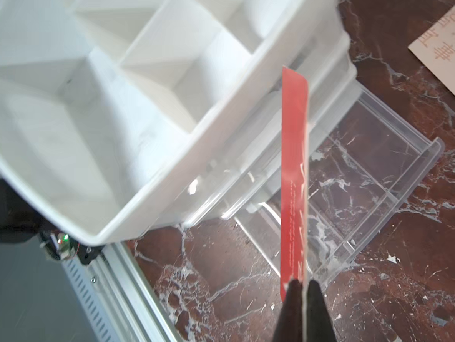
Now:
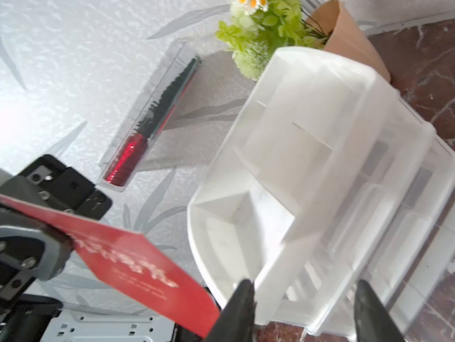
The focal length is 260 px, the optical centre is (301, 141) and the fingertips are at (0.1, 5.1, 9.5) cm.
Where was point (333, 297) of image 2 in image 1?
[216, 196]
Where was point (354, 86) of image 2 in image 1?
out of view
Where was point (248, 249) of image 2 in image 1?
[99, 144]
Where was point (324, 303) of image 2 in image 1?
[206, 200]
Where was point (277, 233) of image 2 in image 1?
[150, 138]
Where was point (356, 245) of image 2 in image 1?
[246, 153]
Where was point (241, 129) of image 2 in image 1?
out of view
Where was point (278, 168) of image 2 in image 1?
[154, 56]
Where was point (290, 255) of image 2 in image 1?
[177, 177]
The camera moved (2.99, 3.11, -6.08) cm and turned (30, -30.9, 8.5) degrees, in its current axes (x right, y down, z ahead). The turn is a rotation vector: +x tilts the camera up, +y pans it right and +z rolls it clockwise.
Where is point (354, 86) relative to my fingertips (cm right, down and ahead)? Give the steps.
Same point in image 1: out of view, so can't triangulate
Depth ≈ 23.7 cm
Right of the camera ≈ 4.9 cm
Down from the camera ≈ -4.6 cm
Offset = (right, down, depth) - fingertips = (4.9, -4.6, 23.7) - (0.1, 5.1, 9.5) = (4.8, -9.7, 14.2) cm
Between the fingers? no
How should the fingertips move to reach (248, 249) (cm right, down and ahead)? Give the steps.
Same point in image 1: (99, 144)
Lens distortion: small, but non-square pixels can throw off triangulation
Depth ≈ 29.7 cm
Right of the camera ≈ -6.0 cm
Down from the camera ≈ 11.5 cm
Offset = (right, down, depth) - fingertips = (-6.0, 11.5, 29.7) - (0.1, 5.1, 9.5) = (-6.1, 6.4, 20.2) cm
Between the fingers? no
